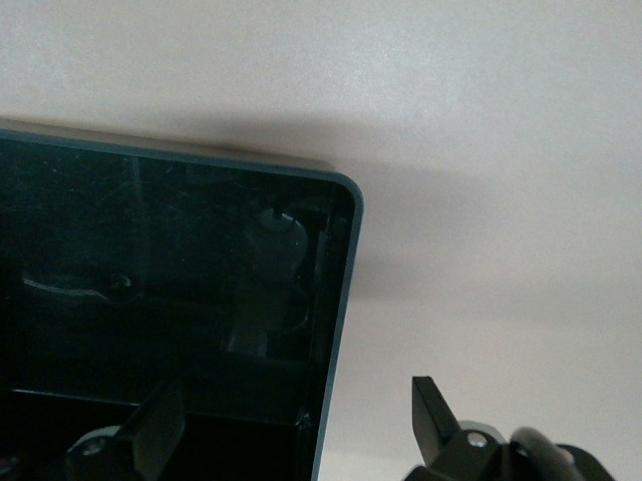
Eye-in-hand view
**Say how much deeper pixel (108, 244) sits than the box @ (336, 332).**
Depth-wise, pixel (108, 244) exceeds the box @ (336, 332) by 6.8cm.

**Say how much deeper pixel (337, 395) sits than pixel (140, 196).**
Depth-wise, pixel (337, 395) exceeds pixel (140, 196) by 5.6cm.

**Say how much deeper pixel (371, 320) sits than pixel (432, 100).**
Depth-wise, pixel (371, 320) exceeds pixel (432, 100) by 5.3cm.

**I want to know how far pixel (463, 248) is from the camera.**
Along the camera's viewing axis, pixel (463, 248) is 27.1cm out.

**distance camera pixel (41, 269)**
The scene depth at pixel (41, 269) is 27.9cm.

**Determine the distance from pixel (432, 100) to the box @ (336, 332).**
Pixel (432, 100) and the box @ (336, 332) are 15.2cm apart.

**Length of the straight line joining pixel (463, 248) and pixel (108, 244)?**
The Euclidean distance from pixel (463, 248) to pixel (108, 244) measures 25.0cm.

